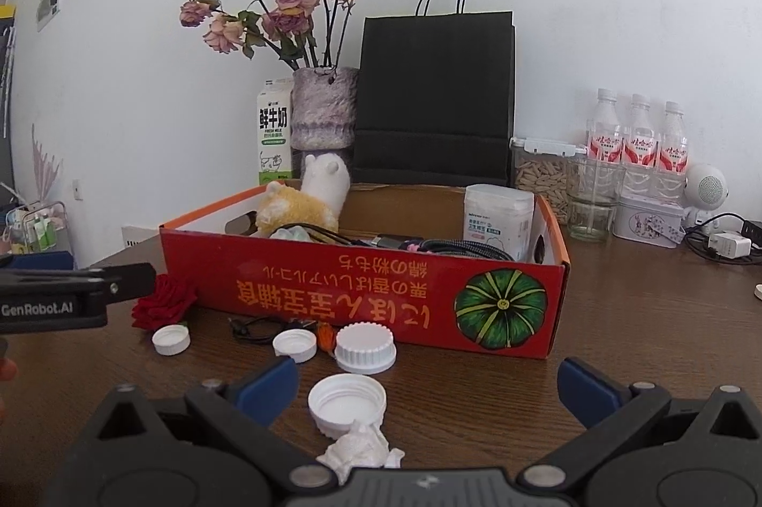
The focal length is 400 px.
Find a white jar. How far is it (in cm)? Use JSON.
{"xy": [498, 213], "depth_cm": 36.7}
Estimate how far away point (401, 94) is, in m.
0.589
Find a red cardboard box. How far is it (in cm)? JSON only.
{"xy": [480, 305], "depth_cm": 25.1}
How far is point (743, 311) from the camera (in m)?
0.325
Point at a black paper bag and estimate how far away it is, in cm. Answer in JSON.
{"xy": [435, 87], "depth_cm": 57.0}
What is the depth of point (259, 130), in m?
0.684
